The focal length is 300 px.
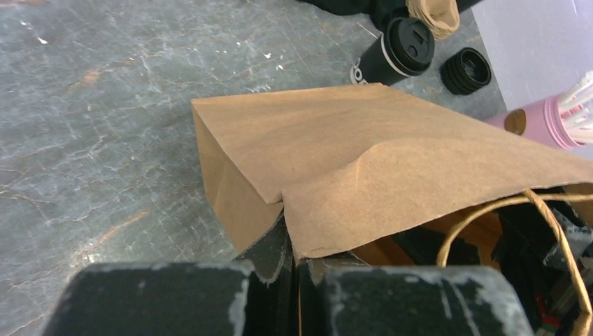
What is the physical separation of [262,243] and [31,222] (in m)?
0.328

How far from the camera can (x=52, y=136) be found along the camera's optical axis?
0.318 metres

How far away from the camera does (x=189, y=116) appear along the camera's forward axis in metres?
0.387

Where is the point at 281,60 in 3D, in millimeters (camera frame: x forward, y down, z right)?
(466, -167, -31)

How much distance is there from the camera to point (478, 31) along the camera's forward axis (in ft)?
2.475

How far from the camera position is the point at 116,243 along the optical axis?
1.066 feet

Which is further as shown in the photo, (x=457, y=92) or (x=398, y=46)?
(x=457, y=92)

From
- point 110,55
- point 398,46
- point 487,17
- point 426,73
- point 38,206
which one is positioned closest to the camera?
point 38,206

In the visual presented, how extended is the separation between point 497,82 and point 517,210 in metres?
0.708

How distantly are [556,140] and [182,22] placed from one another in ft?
2.105

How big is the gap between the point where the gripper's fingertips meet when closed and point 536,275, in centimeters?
13.5

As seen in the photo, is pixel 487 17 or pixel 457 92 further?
pixel 487 17

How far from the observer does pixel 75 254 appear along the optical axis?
0.307m

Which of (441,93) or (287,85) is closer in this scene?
(287,85)

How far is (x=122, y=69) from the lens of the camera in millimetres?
361

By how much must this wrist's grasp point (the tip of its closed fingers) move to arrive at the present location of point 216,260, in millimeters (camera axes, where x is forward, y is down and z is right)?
(218, 93, -101)

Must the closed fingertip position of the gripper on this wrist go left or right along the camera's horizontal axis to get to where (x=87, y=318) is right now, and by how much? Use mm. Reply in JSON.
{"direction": "left", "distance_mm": 19}

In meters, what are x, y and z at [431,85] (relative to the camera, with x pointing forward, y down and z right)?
(0.620, -0.171, 0.268)

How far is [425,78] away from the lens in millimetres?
617

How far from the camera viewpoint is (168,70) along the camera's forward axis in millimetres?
386

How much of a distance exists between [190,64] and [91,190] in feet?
0.644

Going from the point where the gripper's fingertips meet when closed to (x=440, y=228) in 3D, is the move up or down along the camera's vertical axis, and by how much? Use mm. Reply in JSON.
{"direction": "down", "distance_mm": 26}

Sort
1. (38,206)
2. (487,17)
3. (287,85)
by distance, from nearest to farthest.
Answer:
(38,206) → (287,85) → (487,17)

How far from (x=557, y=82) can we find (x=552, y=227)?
72.3cm

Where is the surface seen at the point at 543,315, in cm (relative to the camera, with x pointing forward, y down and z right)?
(15.3, 7.5, 12.4)

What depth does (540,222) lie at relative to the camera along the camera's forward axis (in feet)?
0.546

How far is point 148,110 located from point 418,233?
12.98 inches
